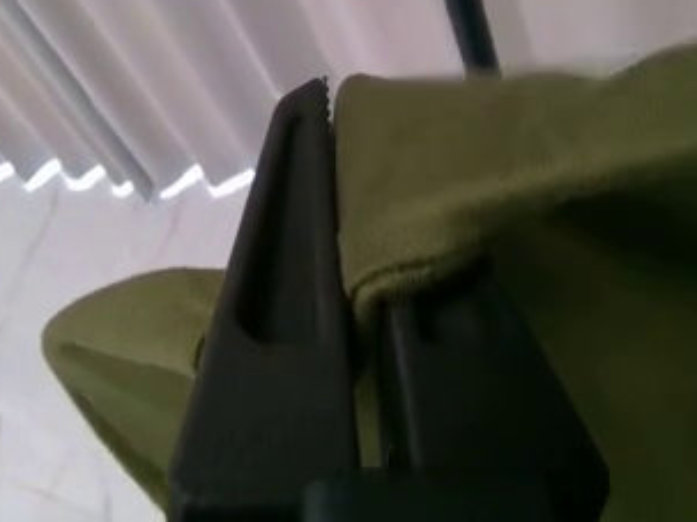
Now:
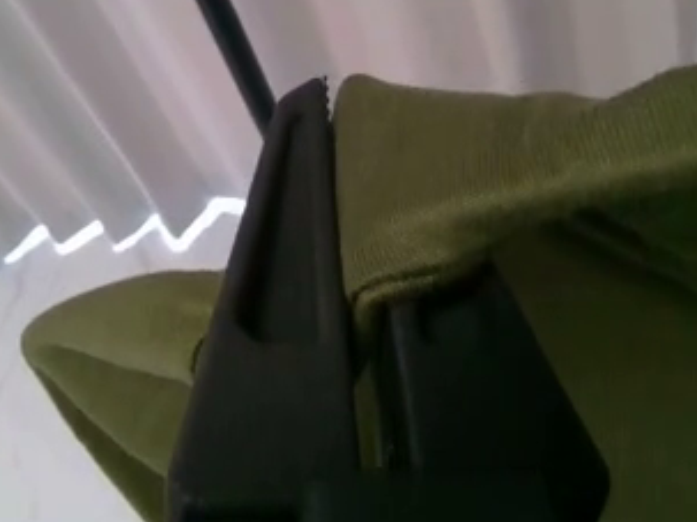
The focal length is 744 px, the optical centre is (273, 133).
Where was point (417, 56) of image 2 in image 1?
[619, 31]
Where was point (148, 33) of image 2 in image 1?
out of view
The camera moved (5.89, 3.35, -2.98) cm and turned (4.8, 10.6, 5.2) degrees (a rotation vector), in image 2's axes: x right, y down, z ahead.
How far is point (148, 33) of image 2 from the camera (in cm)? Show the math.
Match in image 1: out of view, so can't triangulate
Depth: about 131.2 cm
